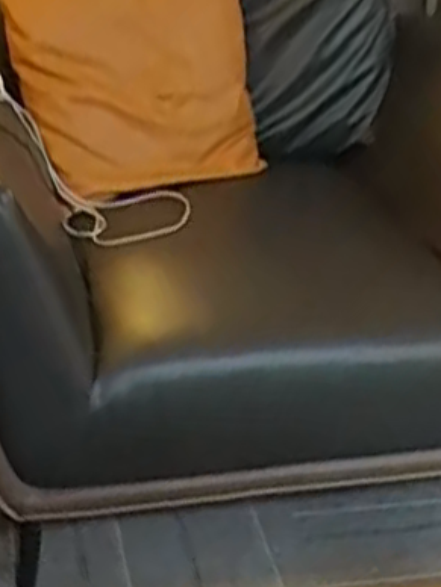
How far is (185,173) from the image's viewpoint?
1.67 m

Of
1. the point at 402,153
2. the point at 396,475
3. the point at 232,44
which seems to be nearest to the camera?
the point at 396,475

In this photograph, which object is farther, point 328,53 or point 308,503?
point 328,53

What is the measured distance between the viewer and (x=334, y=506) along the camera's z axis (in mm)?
1484

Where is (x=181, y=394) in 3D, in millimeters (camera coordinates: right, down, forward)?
(-50, 129, 1230)

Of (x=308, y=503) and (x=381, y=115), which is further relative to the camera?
(x=381, y=115)

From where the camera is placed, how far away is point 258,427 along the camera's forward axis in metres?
1.33

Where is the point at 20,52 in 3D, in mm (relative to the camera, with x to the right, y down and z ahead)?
(-297, -355, 1469)

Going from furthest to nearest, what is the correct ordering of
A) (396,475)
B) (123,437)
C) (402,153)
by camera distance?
(402,153)
(396,475)
(123,437)

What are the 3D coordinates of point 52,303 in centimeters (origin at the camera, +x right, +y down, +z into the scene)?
(-22.3, 1.3, 127.8)

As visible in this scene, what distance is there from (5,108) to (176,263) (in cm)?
34.4

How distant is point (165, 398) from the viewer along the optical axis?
122.3 cm

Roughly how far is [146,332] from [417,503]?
518 millimetres

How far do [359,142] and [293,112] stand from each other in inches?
5.31

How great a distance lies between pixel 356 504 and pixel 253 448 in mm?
242

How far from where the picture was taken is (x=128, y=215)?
1540mm

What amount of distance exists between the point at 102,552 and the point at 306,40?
0.97 meters

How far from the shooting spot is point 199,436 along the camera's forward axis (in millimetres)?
1306

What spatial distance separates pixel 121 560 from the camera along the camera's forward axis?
57.93 inches

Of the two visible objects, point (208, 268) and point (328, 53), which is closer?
point (208, 268)

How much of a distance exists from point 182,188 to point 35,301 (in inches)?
17.77

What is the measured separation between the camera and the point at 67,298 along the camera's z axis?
1309 millimetres

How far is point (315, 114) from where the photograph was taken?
6.050 ft
